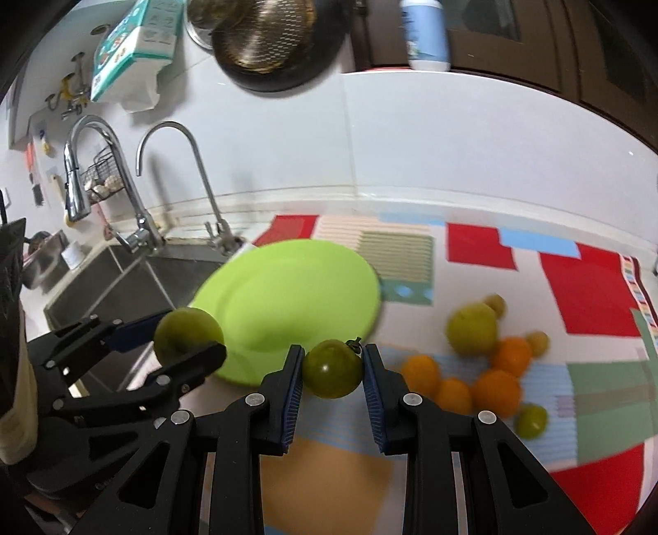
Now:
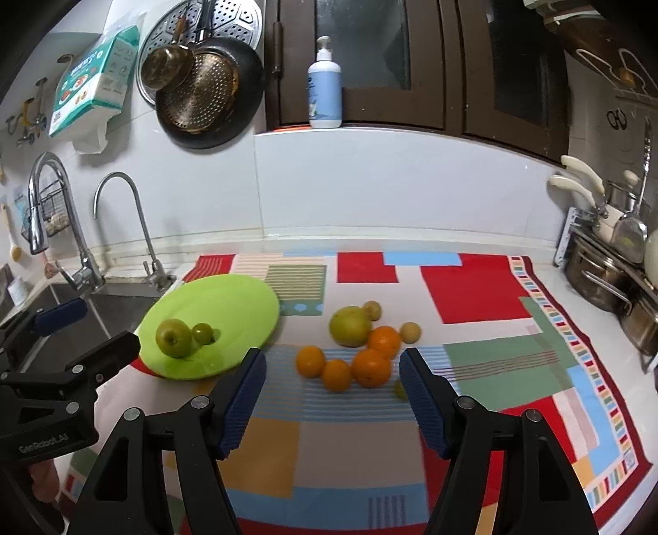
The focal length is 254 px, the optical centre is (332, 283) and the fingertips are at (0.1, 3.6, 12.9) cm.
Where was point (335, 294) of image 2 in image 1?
[447, 277]
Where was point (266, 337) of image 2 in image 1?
[364, 329]
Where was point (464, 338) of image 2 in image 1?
[585, 357]
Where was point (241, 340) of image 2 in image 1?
[329, 332]
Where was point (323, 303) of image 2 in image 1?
[433, 289]
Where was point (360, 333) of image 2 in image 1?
[488, 342]
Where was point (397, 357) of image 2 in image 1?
[526, 377]
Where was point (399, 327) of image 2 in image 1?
[525, 336]
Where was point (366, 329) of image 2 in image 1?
[494, 337]
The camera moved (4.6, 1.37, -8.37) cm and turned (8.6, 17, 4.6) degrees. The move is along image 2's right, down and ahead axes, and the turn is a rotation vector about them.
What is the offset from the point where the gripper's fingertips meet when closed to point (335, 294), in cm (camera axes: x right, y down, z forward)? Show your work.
In image 1: (447, 277)
Lens distortion: too large to triangulate
Estimated depth ≈ 39.8 cm
Right of the camera = (x - centre x) · depth / focal length = (335 - 332) · 39.8 / 254 = 0.5 cm
Down from the camera = (y - centre y) · depth / focal length = (294 - 283) · 39.8 / 254 = 1.7 cm
Offset = (right, down, depth) - fingertips = (0.5, 1.7, 39.8) - (0.1, 3.6, 12.9) = (0.4, -1.9, 26.9) cm
Would closing now pinch that exact spot? no
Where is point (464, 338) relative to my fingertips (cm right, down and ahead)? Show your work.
In image 1: (585, 357)
Lens distortion: too large to triangulate
Estimated depth ≈ 30.5 cm
Right of the camera ≈ 17.8 cm
Down from the camera ≈ 7.6 cm
Offset = (right, down, depth) - fingertips = (17.8, 7.6, 30.5) - (0.1, 3.6, 12.9) = (17.7, 4.0, 17.6) cm
Would closing now pinch that exact spot? no
